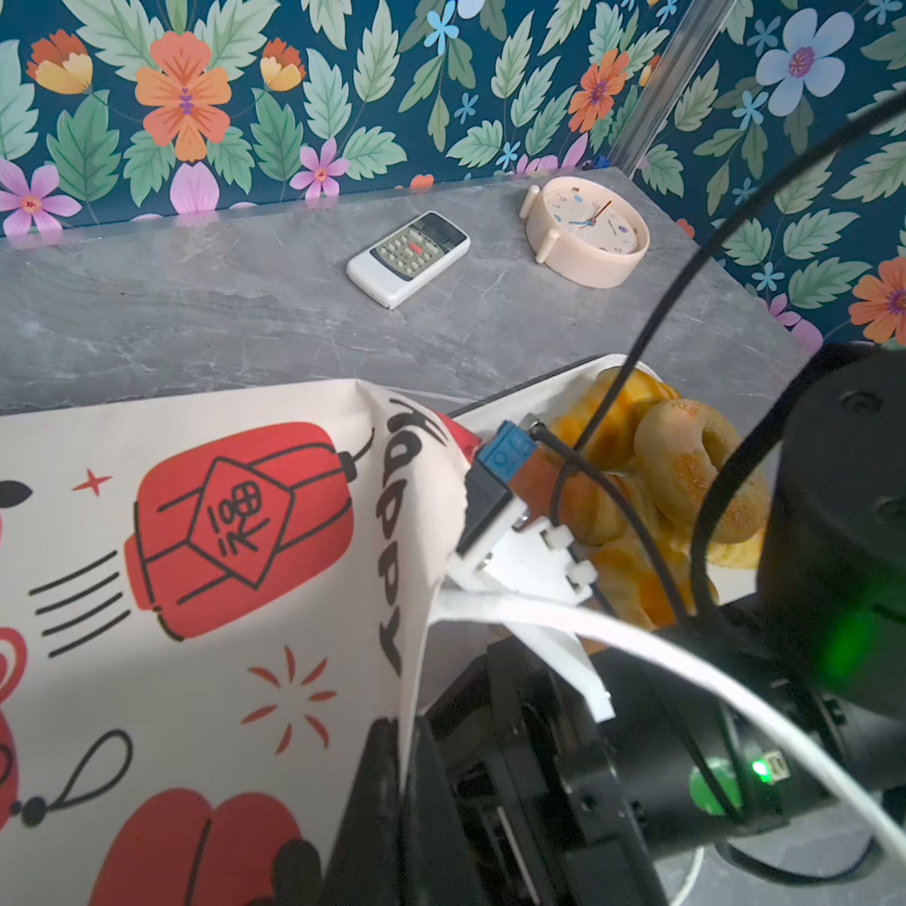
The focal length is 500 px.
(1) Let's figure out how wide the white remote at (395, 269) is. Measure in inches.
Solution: ~2.2 in
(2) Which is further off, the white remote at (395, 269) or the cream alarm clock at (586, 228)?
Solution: The cream alarm clock
